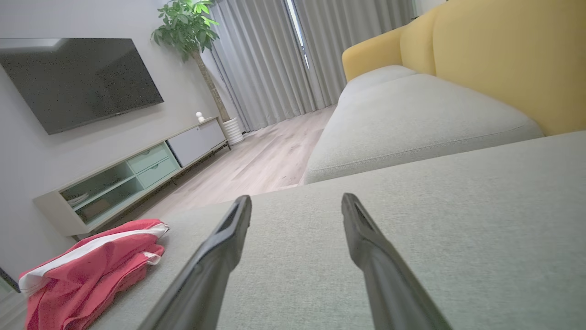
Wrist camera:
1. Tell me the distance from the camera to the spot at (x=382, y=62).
I'd estimate 7.7 feet.
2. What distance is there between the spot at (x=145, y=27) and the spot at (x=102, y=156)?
roughly 5.7 feet
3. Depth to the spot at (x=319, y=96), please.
Depth: 11.6 feet.
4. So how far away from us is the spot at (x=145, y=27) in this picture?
8.6 feet, roughly.
